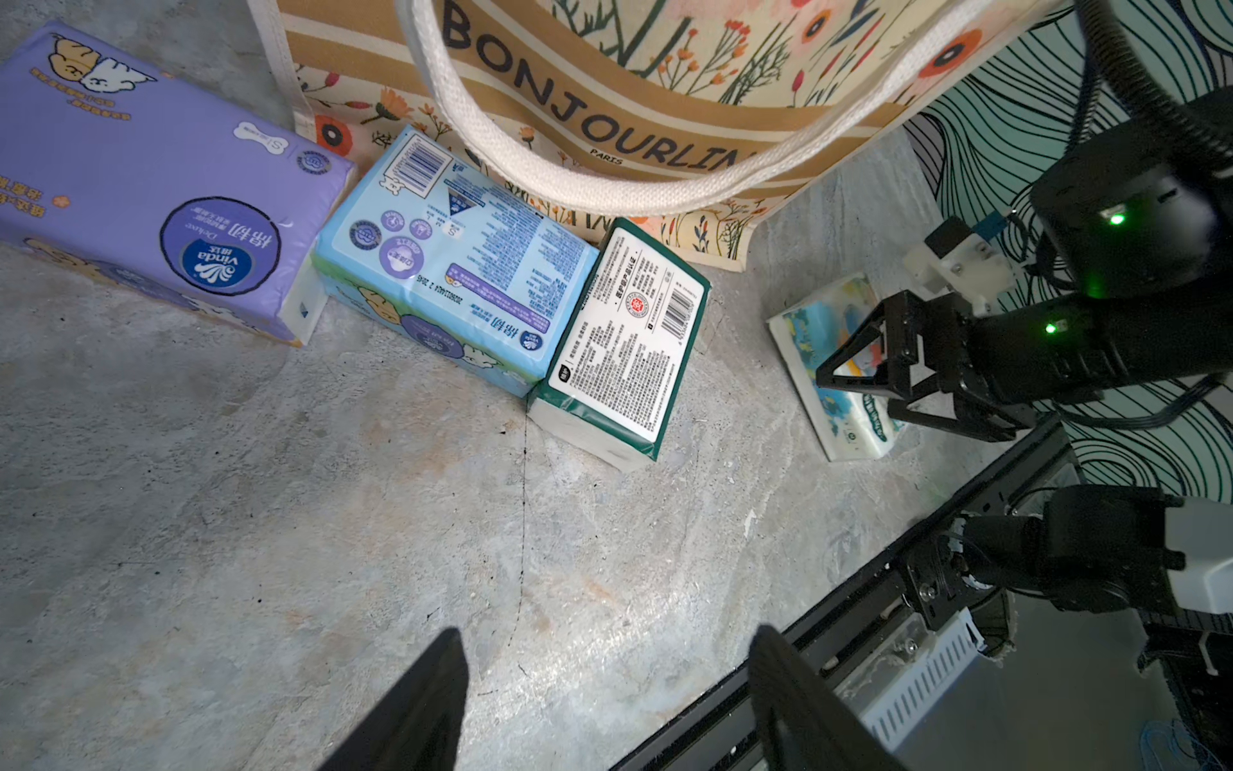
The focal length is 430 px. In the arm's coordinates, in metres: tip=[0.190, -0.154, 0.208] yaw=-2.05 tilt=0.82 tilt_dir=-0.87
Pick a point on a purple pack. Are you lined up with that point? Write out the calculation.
Purple pack: pixel (156, 188)
Where the gripper would land if it went straight down: (485, 563)
Offset right in the image ~ -0.170 m
Offset up in the image ~ 0.165 m
Image right, in the arm's axes = (cos(yaw), sin(yaw)) = (cos(-2.05), sin(-2.05)) = (-0.461, -0.887)
Image up, in the arm's axes = (-sin(yaw), cos(yaw)) = (0.887, -0.461)
Move = offset right * image right + offset up * image up = -0.170 * (-0.461, -0.887) + 0.165 * (0.887, -0.461) = (0.225, 0.075) m
Target = tip + move = (0.190, -0.154) + (0.225, 0.075) = (0.415, -0.079) m
Length of the move = sqrt(0.225**2 + 0.075**2) = 0.237 m
Lined up (within 0.02 m)? 0.237 >= 0.02, so no
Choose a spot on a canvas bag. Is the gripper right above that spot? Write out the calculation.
Canvas bag: pixel (636, 89)
Where the gripper would land if it went straight down: (485, 563)
Offset right in the image ~ 0.035 m
Offset up in the image ~ 0.212 m
Image right, in the arm's axes = (cos(yaw), sin(yaw)) = (cos(-2.05), sin(-2.05)) = (-0.461, -0.887)
Image up, in the arm's axes = (-sin(yaw), cos(yaw)) = (0.887, -0.461)
Move = offset right * image right + offset up * image up = 0.035 * (-0.461, -0.887) + 0.212 * (0.887, -0.461) = (0.172, -0.129) m
Target = tip + move = (0.190, -0.154) + (0.172, -0.129) = (0.362, -0.283) m
Length of the move = sqrt(0.172**2 + (-0.129)**2) = 0.215 m
Lined up (within 0.02 m)? 0.215 >= 0.02, so no
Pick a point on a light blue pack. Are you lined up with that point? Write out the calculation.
Light blue pack: pixel (434, 252)
Where the gripper would land if it went straight down: (485, 563)
Offset right in the image ~ -0.048 m
Offset up in the image ~ 0.162 m
Image right, in the arm's axes = (cos(yaw), sin(yaw)) = (cos(-2.05), sin(-2.05)) = (-0.461, -0.887)
Image up, in the arm's axes = (-sin(yaw), cos(yaw)) = (0.887, -0.461)
Move = offset right * image right + offset up * image up = -0.048 * (-0.461, -0.887) + 0.162 * (0.887, -0.461) = (0.166, -0.032) m
Target = tip + move = (0.190, -0.154) + (0.166, -0.032) = (0.356, -0.186) m
Length of the move = sqrt(0.166**2 + (-0.032)**2) = 0.169 m
Lined up (within 0.02 m)? 0.169 >= 0.02, so no
